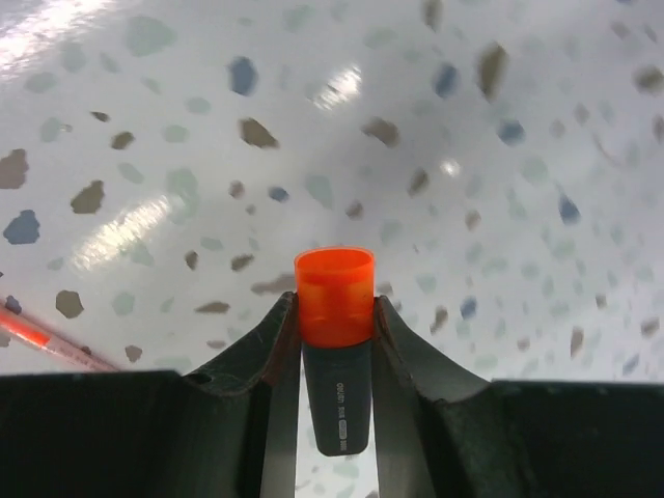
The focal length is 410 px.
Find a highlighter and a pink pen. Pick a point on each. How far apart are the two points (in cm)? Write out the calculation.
Highlighter: pixel (333, 275), depth ≈ 12.4 cm
Pink pen: pixel (15, 326), depth ≈ 19.9 cm
Gap across the image ≈ 16.1 cm
Depth gap = 19.9 − 12.4 = 7.5 cm
Total distance = √(gap across the image² + depth gap²) = √(16.1² + 7.5²) = 17.8 cm
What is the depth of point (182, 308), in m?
0.221
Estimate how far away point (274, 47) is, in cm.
18.0
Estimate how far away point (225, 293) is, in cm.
22.3
